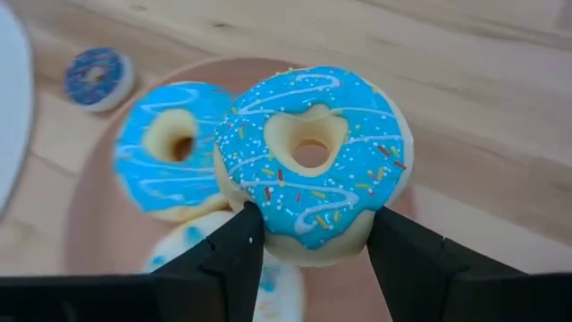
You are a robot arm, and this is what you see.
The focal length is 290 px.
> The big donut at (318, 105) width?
6.6 centimetres
